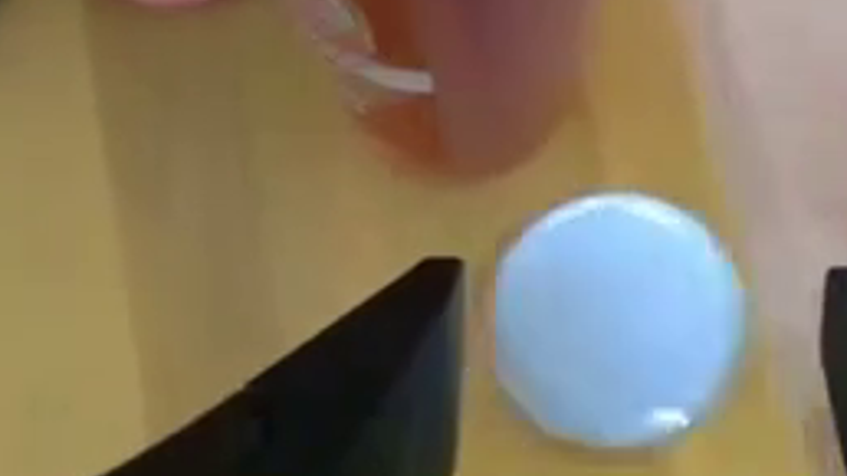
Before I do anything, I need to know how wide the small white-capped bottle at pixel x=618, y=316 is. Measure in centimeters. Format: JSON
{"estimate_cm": 2.7}

